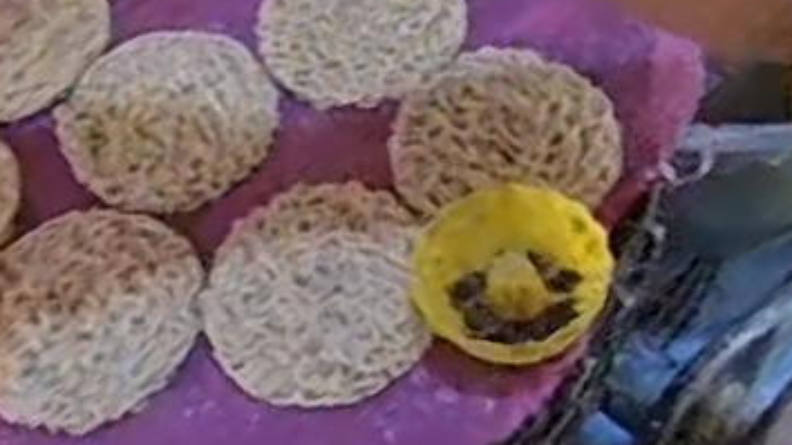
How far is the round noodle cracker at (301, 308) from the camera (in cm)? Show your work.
Edges: (203, 331), (428, 331)
True size ~ 7.6 cm
Apparent size = 428 - 203 = 225 px
Focal length ~ 1250 px
Depth = focal length * true size / apparent size = 1250 * 7.6 / 225 = 42.2 cm
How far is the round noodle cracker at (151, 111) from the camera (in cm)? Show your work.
Edges: (53, 122), (279, 122)
True size ~ 8.6 cm
Apparent size = 279 - 53 = 226 px
Depth = focal length * true size / apparent size = 1250 * 8.6 / 226 = 47.6 cm
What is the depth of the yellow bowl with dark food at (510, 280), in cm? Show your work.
Edges: (411, 268), (615, 268)
True size ~ 6.7 cm
Apparent size = 615 - 411 = 204 px
Depth = focal length * true size / apparent size = 1250 * 6.7 / 204 = 41.1 cm
